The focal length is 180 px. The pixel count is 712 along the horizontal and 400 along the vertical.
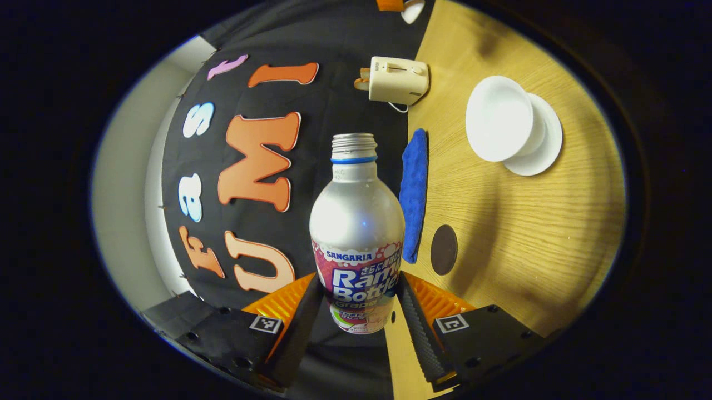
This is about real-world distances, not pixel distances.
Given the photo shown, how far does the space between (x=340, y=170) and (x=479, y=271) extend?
0.661 feet

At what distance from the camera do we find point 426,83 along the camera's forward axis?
1.080 feet

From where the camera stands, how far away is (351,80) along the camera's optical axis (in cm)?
47.9

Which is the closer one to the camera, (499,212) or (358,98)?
(499,212)

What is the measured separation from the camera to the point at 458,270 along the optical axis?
203 mm

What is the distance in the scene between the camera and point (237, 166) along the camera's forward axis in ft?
1.701

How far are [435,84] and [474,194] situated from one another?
335 mm

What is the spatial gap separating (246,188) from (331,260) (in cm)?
57.5

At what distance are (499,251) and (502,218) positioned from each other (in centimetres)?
4.0

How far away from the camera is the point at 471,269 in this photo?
175mm

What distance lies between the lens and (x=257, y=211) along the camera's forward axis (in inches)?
21.31

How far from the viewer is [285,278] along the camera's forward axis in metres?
0.570

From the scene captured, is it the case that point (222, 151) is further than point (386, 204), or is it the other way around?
point (222, 151)

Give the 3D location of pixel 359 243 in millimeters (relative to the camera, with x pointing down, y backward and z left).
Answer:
(22, -84, -2)

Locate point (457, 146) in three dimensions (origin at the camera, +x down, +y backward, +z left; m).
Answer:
(-0.107, -0.251, -0.170)

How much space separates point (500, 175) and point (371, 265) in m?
0.180

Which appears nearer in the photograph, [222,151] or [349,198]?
[349,198]

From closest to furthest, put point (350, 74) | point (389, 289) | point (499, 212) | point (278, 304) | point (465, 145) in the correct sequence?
point (278, 304)
point (389, 289)
point (499, 212)
point (465, 145)
point (350, 74)

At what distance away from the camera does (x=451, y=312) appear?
0.070 meters

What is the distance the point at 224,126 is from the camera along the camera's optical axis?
1.692 ft

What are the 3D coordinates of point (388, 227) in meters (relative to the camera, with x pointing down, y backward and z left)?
(0.014, -0.089, -0.016)

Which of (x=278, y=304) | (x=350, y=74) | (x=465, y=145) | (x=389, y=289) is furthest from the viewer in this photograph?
(x=350, y=74)

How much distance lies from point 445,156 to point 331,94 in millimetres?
467
